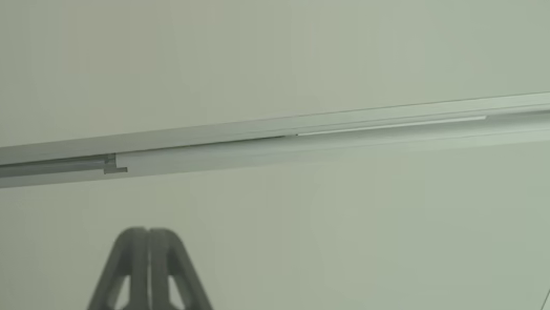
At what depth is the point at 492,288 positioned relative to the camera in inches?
38.26

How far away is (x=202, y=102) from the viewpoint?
702 mm

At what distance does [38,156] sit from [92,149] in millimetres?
78

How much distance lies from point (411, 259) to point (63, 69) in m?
0.627

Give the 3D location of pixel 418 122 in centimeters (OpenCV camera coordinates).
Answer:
(19.5, -4.3, 79.6)

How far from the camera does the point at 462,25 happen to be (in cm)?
74.4

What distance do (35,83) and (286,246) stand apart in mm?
456

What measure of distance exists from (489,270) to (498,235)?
0.234 ft

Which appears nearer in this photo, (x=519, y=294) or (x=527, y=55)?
(x=527, y=55)

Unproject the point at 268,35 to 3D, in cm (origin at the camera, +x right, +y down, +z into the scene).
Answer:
(-1.2, -15.0, 68.2)

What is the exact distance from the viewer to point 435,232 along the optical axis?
35.03 inches

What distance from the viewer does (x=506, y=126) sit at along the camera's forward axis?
32.49 inches

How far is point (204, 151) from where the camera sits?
2.419ft

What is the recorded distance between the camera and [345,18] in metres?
0.699

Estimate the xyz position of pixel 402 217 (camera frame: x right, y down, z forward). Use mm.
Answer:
(193, 99, 863)

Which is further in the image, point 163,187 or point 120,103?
point 163,187

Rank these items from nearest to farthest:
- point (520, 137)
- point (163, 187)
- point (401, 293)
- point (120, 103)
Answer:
point (120, 103) < point (163, 187) < point (520, 137) < point (401, 293)

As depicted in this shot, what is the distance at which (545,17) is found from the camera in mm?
765

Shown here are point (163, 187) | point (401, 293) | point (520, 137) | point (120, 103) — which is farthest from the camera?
point (401, 293)

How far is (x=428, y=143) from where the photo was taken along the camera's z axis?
0.809 m

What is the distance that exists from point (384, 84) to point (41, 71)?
45.7 cm

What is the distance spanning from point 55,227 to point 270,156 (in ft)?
1.115

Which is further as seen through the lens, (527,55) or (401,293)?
(401,293)
